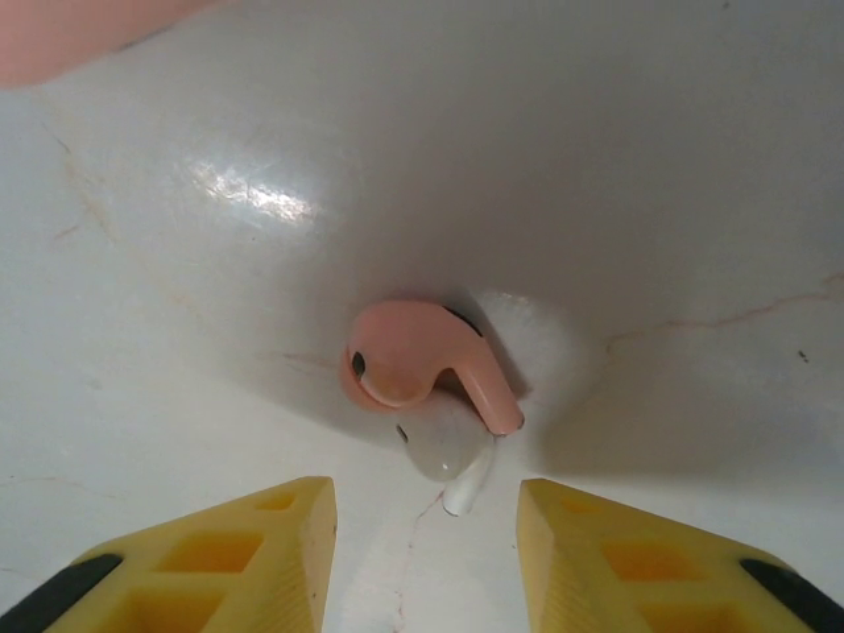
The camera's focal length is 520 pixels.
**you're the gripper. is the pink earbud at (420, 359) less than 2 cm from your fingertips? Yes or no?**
no

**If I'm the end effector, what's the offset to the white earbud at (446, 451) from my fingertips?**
right by 0.3 cm, then up by 1.3 cm, then back by 0.2 cm

